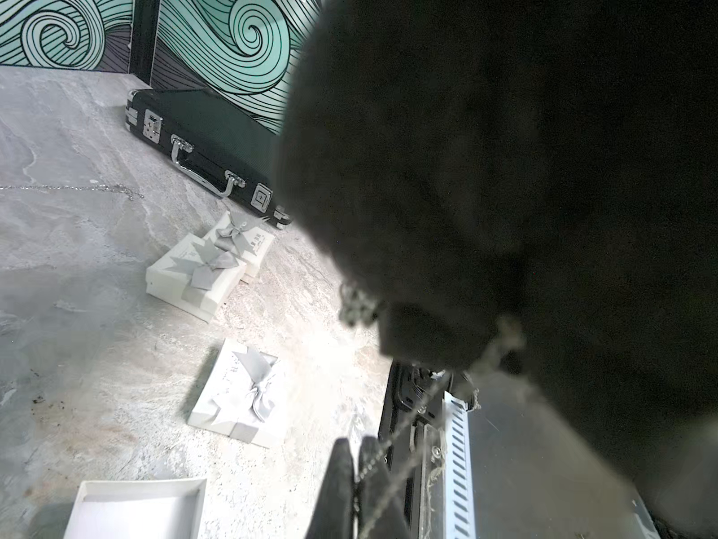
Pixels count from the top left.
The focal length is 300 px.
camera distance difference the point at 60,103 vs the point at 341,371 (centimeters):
7.2
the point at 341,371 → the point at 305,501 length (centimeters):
13.6
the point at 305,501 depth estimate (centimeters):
25.5
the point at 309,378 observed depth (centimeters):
34.0
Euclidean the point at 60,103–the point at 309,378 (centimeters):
53.0
